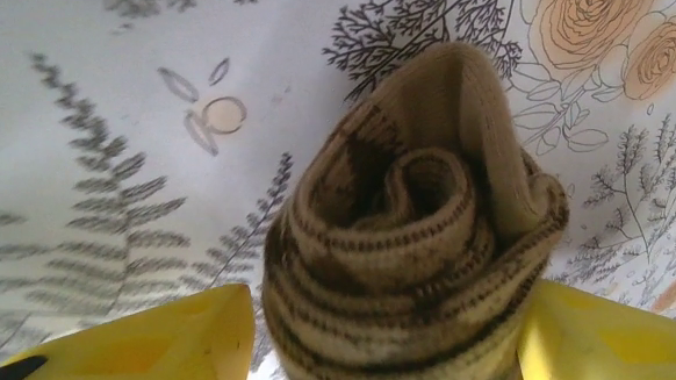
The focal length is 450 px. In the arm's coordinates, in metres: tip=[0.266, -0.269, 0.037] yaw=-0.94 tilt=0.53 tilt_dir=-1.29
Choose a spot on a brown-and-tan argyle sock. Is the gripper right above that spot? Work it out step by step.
Brown-and-tan argyle sock: at (407, 231)
Going straight down, the gripper lands at: (384, 304)
Error right in the image ≈ 0.002 m
Error up in the image ≈ 0.026 m
Image right, in the arm's axes = (cos(yaw), sin(yaw)) = (cos(-0.94), sin(-0.94)) = (0.590, -0.808)
Image up, in the arm's axes = (-sin(yaw), cos(yaw)) = (0.808, 0.590)
Move = error right × image right + error up × image up = 0.002 × (0.590, -0.808) + 0.026 × (0.808, 0.590) = (0.022, 0.014) m
New position = tip + move = (0.266, -0.269) + (0.022, 0.014) = (0.288, -0.255) m
Distance to move = √(0.022² + 0.014²) = 0.026 m
Lined up (within 0.02 m)? 0.026 ≥ 0.02, so no
